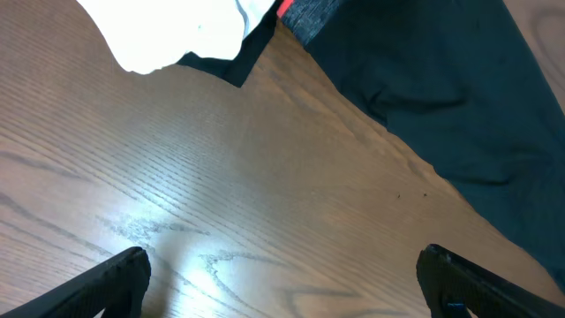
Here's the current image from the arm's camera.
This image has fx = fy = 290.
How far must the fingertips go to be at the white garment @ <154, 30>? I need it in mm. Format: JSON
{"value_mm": 241}
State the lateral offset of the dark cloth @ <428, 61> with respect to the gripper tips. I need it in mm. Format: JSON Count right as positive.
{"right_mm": 163}
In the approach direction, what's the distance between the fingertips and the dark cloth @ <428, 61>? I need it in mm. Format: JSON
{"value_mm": 271}
